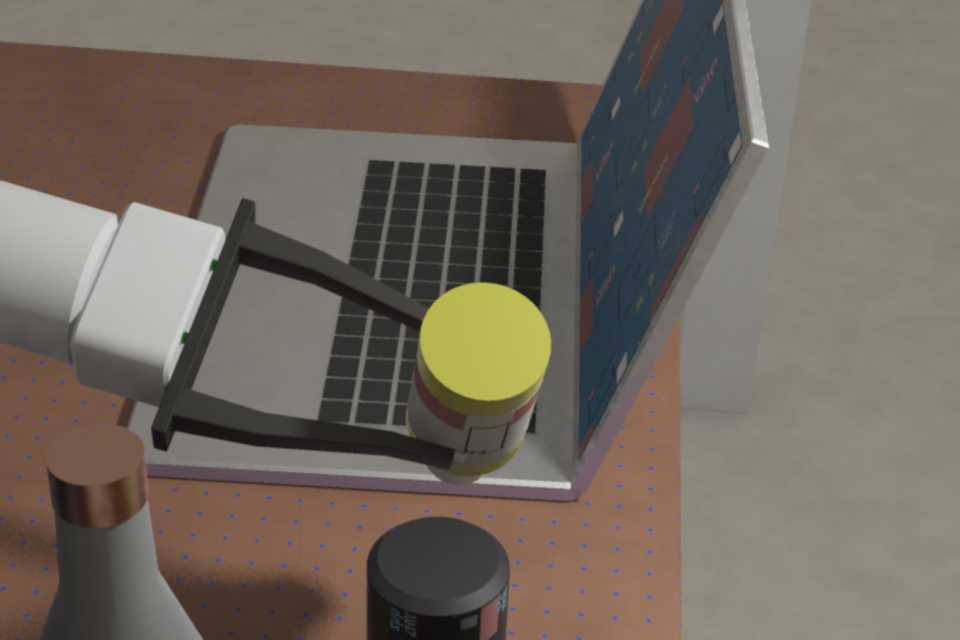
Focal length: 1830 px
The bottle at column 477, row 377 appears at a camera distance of 67 centimetres.
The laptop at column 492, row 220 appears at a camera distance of 109 centimetres.
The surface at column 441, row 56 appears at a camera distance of 304 centimetres.
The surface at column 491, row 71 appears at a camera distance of 301 centimetres.
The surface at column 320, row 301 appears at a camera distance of 102 centimetres.
